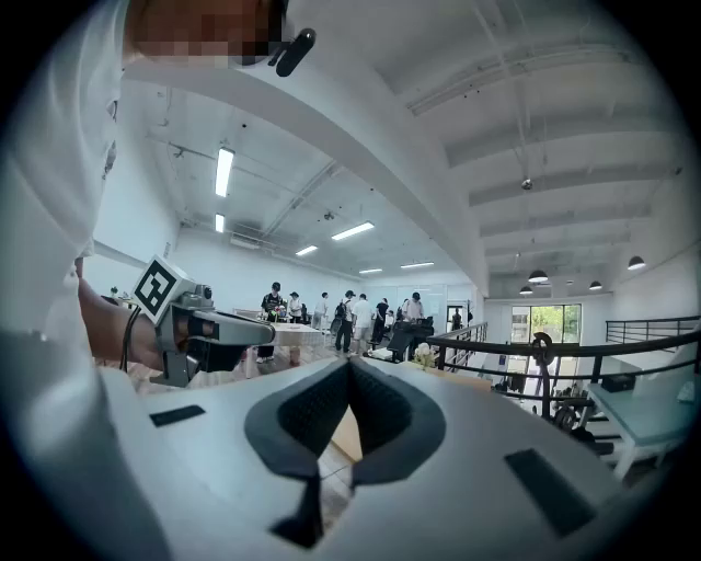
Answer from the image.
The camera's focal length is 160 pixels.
<question>From this vantage point, how far off is pixel (450, 147) (metres)?</question>
<answer>1.9</answer>
<question>Find how much deeper pixel (285, 189) is than pixel (451, 235) in this image. (in metres)</question>
<answer>1.0</answer>
<question>Camera distance of pixel (254, 265) (metres)?</question>
<answer>5.3</answer>
<question>Tell me: pixel (387, 253) or pixel (444, 318), which is nearer the camera?</question>
<answer>pixel (444, 318)</answer>
<question>Can you tell how far pixel (286, 251) is from the camera (metres)?</question>
<answer>5.9</answer>
